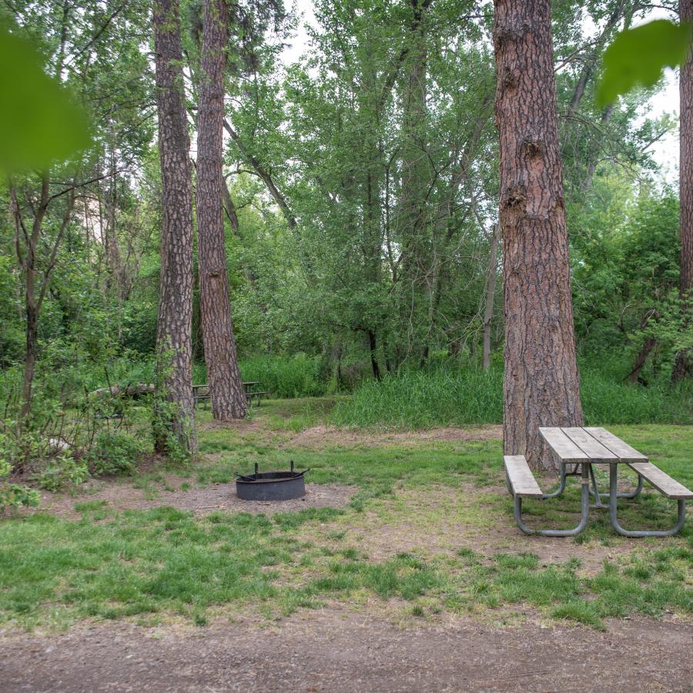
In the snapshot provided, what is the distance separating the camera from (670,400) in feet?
37.9

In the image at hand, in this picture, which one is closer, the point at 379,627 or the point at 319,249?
the point at 379,627

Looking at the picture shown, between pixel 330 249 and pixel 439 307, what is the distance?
7.79 feet

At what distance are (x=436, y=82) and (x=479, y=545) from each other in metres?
9.95

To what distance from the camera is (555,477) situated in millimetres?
6461

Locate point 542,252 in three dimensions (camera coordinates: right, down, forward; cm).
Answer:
(189, -91, 641)

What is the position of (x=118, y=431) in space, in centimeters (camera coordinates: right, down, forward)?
(-259, 97, 756)

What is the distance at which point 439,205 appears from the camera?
12.4 m

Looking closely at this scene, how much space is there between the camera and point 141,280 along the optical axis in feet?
59.3

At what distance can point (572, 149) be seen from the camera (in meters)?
13.3

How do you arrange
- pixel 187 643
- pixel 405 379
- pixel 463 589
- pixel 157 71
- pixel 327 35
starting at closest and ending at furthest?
pixel 187 643, pixel 463 589, pixel 157 71, pixel 405 379, pixel 327 35

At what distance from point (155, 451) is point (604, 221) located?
35.7 feet

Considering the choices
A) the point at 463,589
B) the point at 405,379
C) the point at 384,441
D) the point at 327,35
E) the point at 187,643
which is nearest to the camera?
the point at 187,643

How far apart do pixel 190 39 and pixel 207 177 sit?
6.50 metres

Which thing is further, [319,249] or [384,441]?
[319,249]

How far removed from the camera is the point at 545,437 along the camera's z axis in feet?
18.2

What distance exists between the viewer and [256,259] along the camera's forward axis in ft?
58.1

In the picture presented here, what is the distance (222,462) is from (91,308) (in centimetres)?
246

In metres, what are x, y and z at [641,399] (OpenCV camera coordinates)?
(5.02, 0.90, 11.28)

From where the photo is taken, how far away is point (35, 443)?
6.31 meters

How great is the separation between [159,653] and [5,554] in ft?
5.96

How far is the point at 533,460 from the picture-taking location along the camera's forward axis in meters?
6.57

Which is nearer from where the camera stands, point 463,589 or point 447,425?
point 463,589
